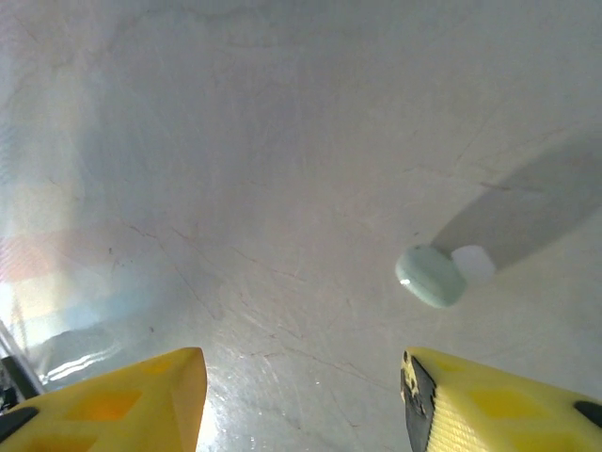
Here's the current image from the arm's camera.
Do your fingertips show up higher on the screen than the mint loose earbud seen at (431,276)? no
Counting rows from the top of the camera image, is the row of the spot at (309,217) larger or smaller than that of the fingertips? smaller
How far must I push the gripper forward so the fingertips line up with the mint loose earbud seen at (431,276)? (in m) 0.035 m
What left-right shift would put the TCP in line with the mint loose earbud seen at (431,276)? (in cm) right by 4.3 cm
